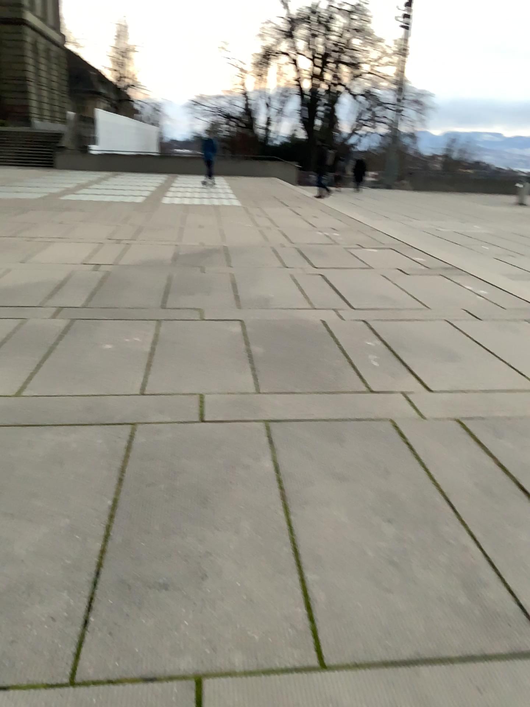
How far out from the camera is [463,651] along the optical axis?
1.85m

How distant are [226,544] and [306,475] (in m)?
0.65

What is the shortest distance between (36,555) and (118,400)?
4.66ft

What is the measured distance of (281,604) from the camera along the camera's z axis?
2010 mm

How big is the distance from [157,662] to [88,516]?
829mm

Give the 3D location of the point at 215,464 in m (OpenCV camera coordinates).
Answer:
(-0.24, 0.59, 2.90)

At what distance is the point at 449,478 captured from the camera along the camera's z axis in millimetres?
2838

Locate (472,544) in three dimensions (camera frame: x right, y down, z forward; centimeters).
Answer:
(84, 80, 237)

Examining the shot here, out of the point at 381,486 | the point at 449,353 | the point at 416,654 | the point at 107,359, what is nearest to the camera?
the point at 416,654

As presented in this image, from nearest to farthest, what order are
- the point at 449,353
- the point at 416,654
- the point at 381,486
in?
the point at 416,654 < the point at 381,486 < the point at 449,353

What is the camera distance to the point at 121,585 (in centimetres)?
207

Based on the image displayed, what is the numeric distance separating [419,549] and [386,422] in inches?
45.2

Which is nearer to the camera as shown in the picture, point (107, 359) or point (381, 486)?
point (381, 486)

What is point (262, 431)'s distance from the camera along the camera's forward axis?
3271mm

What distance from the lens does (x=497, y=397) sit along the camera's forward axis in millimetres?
3787

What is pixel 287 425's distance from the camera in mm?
3346

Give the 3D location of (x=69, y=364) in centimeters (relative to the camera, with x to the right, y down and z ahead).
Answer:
(-136, 13, 408)

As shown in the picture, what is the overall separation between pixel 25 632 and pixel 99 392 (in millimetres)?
1918

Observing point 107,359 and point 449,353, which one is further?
point 449,353

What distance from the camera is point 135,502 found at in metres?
2.55

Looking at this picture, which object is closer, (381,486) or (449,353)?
(381,486)

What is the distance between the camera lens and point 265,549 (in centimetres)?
228

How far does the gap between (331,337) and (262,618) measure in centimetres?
305
